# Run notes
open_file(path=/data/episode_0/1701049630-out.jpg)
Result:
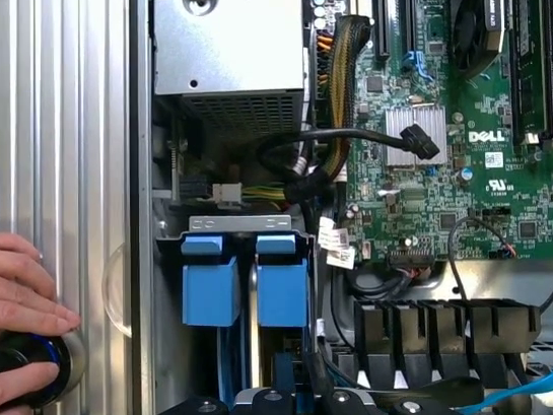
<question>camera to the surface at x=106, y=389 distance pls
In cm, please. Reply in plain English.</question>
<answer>I'd estimate 33.2 centimeters.</answer>
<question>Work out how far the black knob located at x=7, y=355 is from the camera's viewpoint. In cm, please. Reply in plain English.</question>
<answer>Maybe 28.1 centimeters.</answer>
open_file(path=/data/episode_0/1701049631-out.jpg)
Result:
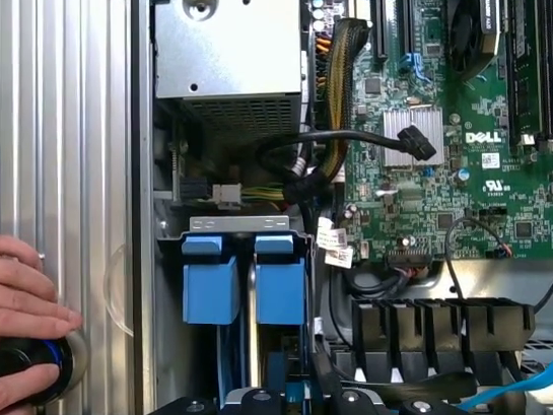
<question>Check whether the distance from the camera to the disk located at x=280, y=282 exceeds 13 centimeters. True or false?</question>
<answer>true</answer>
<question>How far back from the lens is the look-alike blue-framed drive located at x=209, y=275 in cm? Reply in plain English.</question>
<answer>Roughly 17.6 centimeters.</answer>
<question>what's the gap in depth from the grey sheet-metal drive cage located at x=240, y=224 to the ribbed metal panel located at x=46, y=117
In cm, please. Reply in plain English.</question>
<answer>That's about 17.5 centimeters.</answer>
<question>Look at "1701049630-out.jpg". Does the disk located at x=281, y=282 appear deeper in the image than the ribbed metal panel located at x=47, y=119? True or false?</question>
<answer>false</answer>
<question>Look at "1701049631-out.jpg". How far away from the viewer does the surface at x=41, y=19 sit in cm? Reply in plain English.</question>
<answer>35.5 centimeters.</answer>
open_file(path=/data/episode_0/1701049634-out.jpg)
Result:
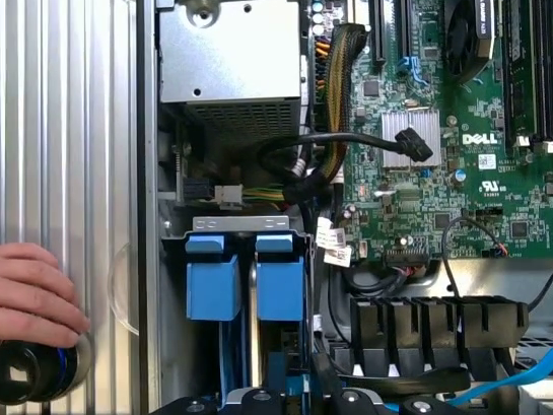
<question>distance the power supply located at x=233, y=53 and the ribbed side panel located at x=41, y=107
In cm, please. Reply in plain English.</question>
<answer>Looks like 26.8 centimeters.</answer>
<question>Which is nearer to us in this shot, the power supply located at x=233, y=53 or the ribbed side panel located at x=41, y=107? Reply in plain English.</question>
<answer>The closer one is the power supply.</answer>
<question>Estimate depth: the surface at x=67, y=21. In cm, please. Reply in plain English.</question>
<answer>That's 36.1 centimeters.</answer>
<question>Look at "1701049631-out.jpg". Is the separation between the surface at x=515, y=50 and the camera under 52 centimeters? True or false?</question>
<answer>true</answer>
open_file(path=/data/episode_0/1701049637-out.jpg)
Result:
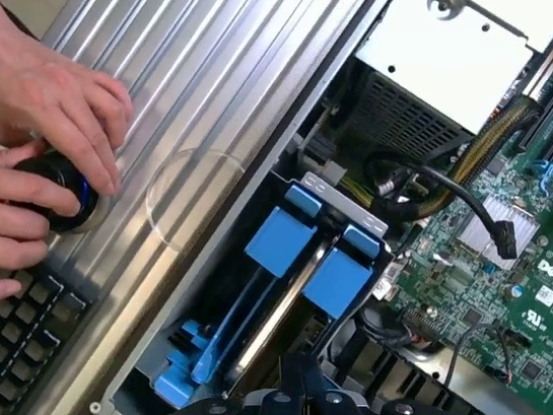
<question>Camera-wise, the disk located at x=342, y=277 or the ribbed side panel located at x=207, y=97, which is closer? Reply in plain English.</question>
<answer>The disk is closer.</answer>
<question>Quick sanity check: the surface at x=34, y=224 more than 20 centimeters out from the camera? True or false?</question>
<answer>true</answer>
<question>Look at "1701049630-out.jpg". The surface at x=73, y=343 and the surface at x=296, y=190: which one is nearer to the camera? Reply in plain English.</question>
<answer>The surface at x=296, y=190 is the nearer one.</answer>
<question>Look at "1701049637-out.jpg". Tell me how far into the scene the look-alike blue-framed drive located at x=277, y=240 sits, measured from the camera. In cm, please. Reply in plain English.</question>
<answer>It's about 18.2 centimeters away.</answer>
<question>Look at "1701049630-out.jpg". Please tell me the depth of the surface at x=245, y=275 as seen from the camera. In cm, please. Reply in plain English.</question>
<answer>Approximately 18.4 centimeters.</answer>
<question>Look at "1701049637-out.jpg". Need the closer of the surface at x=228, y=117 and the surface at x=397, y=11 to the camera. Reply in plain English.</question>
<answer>The closer one is the surface at x=397, y=11.</answer>
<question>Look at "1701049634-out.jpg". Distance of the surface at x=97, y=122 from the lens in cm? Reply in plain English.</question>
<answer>Depth: 35.7 centimeters.</answer>
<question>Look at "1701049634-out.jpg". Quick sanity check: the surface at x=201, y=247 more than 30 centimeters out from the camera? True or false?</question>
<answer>false</answer>
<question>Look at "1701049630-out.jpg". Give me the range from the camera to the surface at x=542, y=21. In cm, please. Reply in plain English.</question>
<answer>Roughly 29.2 centimeters.</answer>
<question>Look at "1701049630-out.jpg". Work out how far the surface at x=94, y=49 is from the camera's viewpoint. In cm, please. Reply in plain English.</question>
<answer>34.8 centimeters or so.</answer>
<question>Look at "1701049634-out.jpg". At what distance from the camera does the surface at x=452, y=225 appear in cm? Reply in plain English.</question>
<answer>Depth: 31.4 centimeters.</answer>
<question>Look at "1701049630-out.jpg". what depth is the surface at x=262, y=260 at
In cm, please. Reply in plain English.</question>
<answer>Estimated at 17.3 centimeters.</answer>
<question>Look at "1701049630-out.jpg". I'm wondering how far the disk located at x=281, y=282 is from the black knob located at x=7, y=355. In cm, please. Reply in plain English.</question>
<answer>About 23.8 centimeters apart.</answer>
